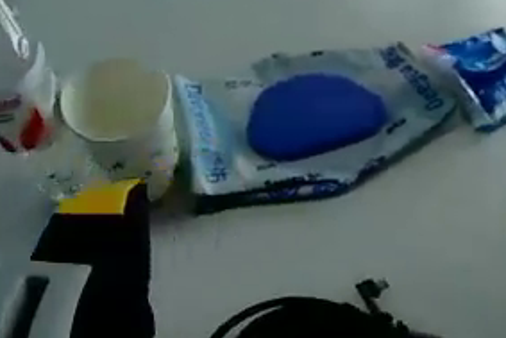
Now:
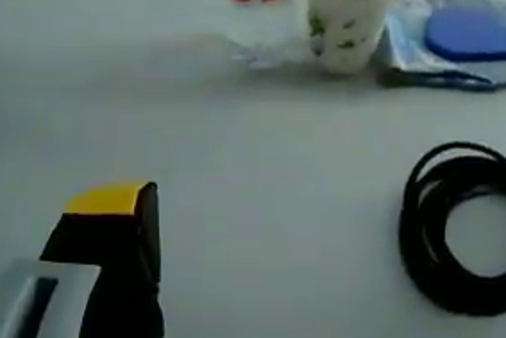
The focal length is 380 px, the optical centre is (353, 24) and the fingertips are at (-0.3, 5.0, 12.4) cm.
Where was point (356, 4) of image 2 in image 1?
[114, 146]
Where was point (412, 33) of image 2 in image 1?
[233, 128]
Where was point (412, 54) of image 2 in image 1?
[227, 165]
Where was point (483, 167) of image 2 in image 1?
[314, 316]
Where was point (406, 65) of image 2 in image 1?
[215, 186]
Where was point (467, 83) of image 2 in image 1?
[301, 192]
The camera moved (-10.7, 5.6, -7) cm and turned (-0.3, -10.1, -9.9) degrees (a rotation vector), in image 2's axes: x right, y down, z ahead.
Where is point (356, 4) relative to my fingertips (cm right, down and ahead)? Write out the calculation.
Same point in image 1: (114, 146)
Lens distortion: too large to triangulate
Estimated depth ~ 25.3 cm
Right of the camera = (x - centre x) * depth / focal length = (356 - 353) * 25.3 / 380 = 0.2 cm
Down from the camera = (y - centre y) * depth / focal length = (4 - 24) * 25.3 / 380 = -1.3 cm
Offset = (right, down, depth) - fingertips = (0.2, -1.3, 25.3) - (-0.3, 5.0, 12.4) = (0.5, -6.3, 12.9) cm
Would closing now pinch that exact spot? no
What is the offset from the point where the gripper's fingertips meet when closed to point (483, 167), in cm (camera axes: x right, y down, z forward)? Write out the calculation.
Same point in image 1: (314, 316)
Lens distortion: too large to triangulate
Estimated depth ~ 23.4 cm
Right of the camera ~ 8.8 cm
Down from the camera ~ 9.7 cm
Offset = (right, down, depth) - fingertips = (8.8, 9.7, 23.4) - (-0.3, 5.0, 12.4) = (9.1, 4.7, 11.0) cm
Would closing now pinch that exact spot? no
